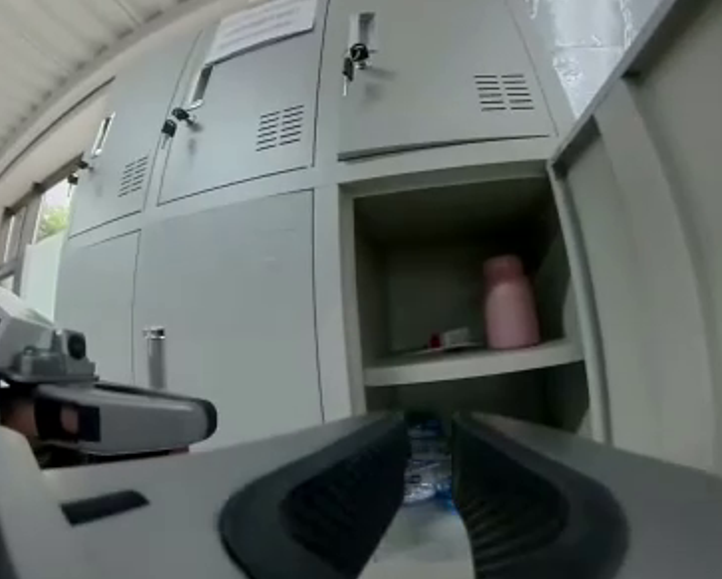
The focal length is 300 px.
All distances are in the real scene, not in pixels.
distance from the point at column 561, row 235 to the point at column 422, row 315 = 12.0 inches
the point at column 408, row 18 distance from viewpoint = 13.7 inches
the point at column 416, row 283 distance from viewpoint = 23.6 inches
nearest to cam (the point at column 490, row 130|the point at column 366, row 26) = the point at column 490, row 130
